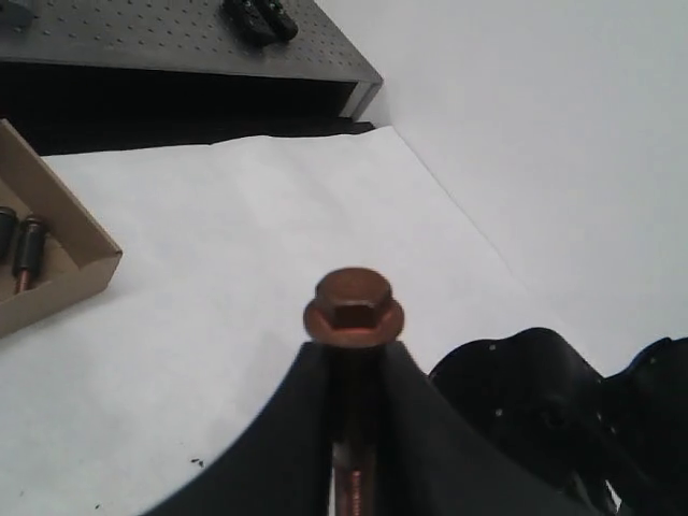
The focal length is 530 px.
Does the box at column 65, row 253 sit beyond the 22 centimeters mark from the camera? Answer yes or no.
Yes.
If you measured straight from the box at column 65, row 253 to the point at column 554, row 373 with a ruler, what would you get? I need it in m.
0.372 meters.
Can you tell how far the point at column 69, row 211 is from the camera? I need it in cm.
41.2 centimeters.
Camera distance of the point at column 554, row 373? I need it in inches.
9.2 inches.
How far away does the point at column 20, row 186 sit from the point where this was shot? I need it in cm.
43.2 centimeters.
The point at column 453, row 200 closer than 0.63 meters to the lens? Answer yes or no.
No.
